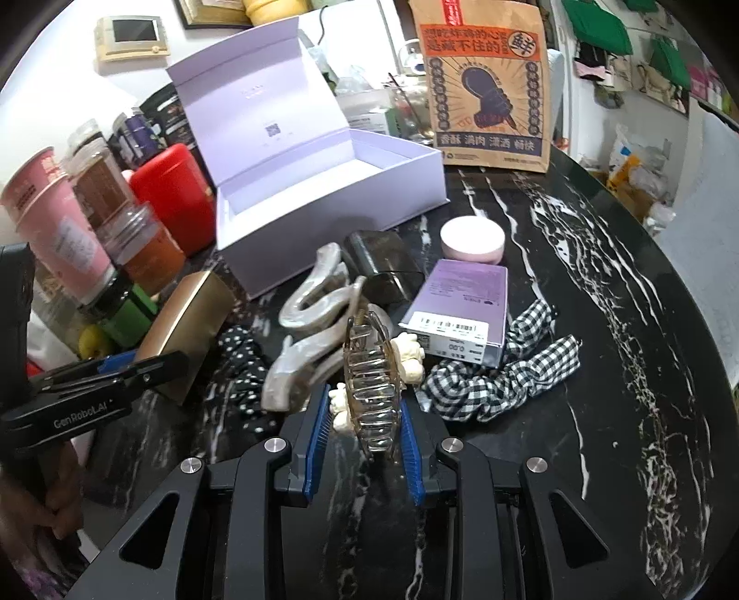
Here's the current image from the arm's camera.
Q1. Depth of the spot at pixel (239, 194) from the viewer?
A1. 36.3 centimetres

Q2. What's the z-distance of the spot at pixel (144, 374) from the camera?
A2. 13.0 centimetres

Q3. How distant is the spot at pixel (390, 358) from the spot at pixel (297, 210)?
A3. 15.7 centimetres

